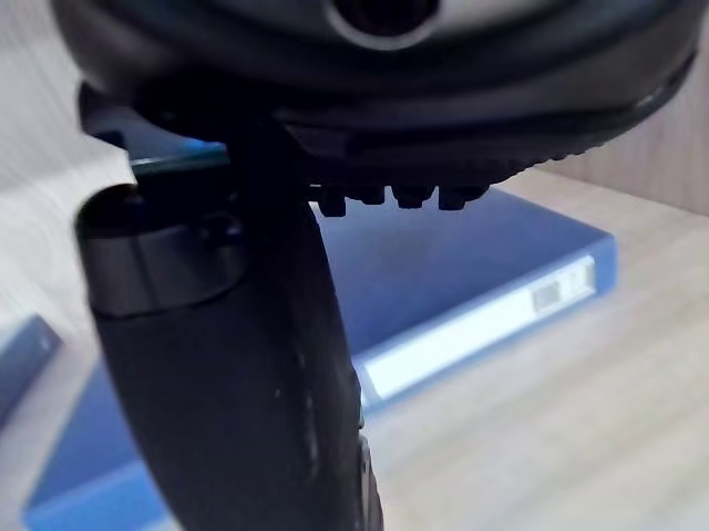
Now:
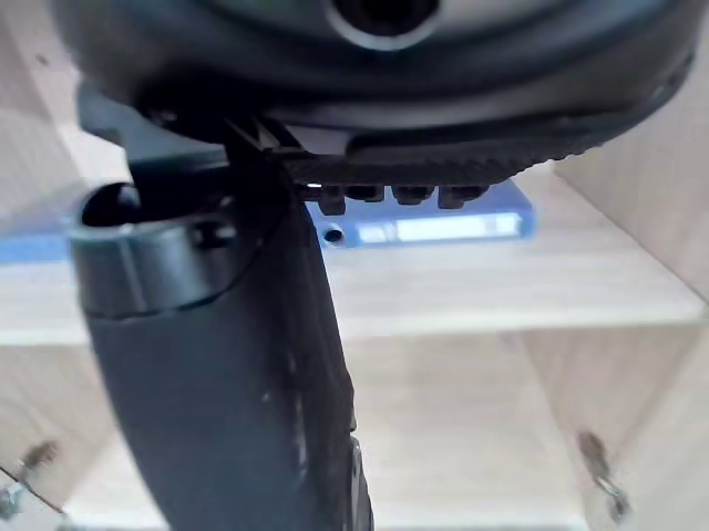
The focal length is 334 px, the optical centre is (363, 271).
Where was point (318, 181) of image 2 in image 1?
on the gripper
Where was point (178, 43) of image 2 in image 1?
on the gripper
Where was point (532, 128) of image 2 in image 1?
on the gripper
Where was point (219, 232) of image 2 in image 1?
on the gripper
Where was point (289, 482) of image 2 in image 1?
moved
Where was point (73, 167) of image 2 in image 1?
out of view
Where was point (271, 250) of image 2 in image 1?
on the gripper
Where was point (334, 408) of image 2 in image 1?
on the gripper
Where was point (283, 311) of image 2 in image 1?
on the gripper
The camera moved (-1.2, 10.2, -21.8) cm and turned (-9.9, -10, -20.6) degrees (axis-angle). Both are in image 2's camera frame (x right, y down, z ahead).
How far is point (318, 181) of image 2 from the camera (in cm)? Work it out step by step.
In image 1: it moves with the camera, so can't triangulate
Estimated depth ≈ 8.1 cm
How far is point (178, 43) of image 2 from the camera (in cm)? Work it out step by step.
In image 1: it moves with the camera, so can't triangulate
Estimated depth ≈ 4.4 cm
